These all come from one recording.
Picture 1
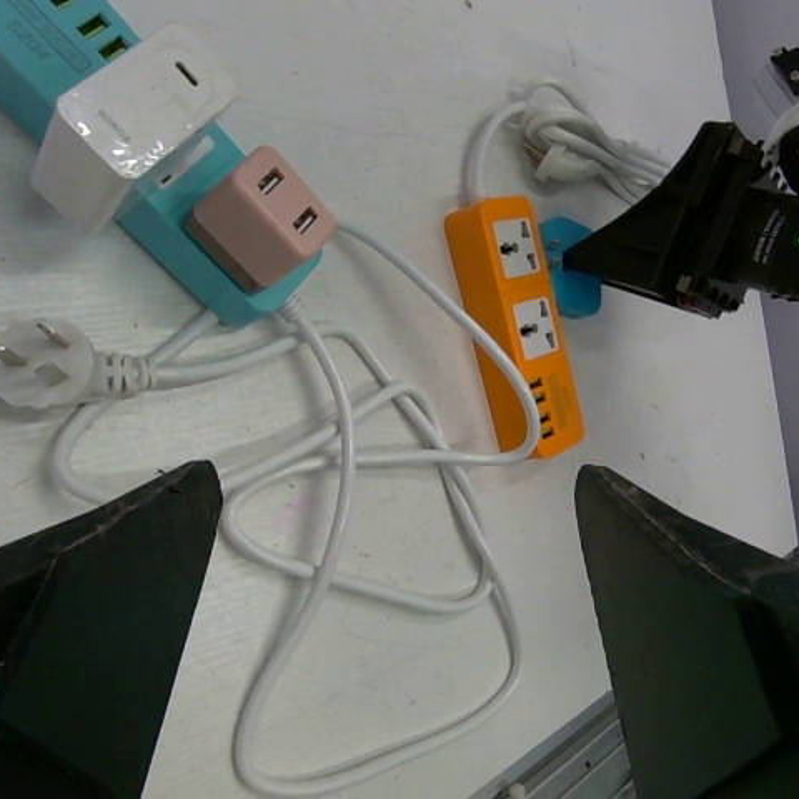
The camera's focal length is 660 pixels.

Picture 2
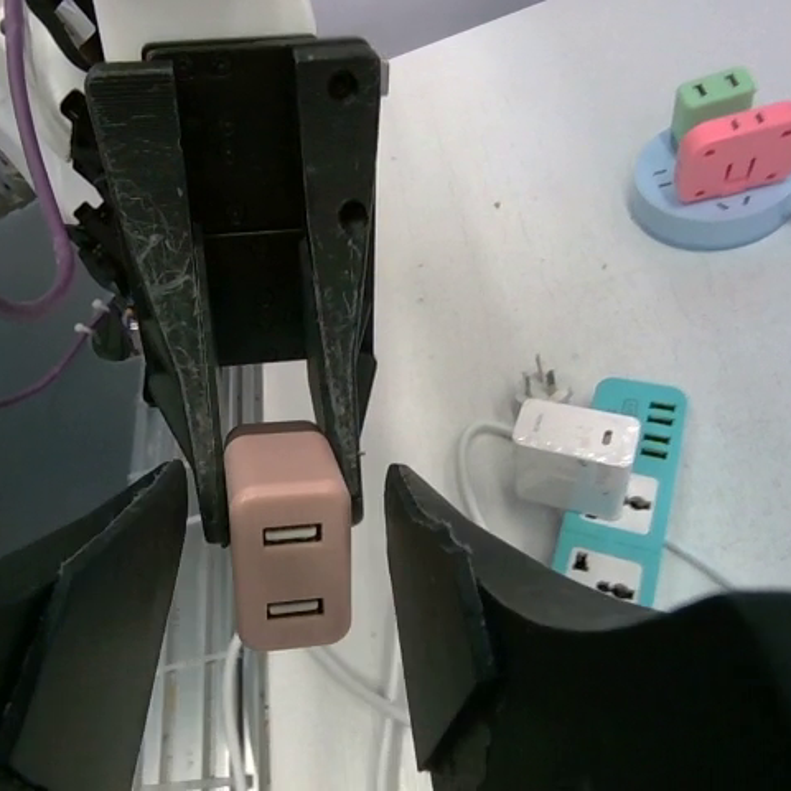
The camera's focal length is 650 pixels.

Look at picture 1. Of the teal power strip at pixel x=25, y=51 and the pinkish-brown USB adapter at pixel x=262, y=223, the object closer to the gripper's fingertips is the pinkish-brown USB adapter.
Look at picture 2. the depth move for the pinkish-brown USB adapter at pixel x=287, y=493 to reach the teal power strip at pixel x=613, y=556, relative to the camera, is farther
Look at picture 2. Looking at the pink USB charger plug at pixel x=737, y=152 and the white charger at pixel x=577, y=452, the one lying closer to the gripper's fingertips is the white charger.
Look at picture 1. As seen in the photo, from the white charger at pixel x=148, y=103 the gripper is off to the right.
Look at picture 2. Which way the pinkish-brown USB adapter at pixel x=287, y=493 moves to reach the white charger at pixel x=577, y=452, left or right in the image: right.
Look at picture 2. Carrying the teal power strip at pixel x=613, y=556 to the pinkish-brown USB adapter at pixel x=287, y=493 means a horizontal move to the left in the frame.
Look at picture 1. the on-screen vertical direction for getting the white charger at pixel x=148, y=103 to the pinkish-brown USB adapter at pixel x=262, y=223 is down
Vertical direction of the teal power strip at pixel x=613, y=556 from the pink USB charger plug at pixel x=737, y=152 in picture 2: down
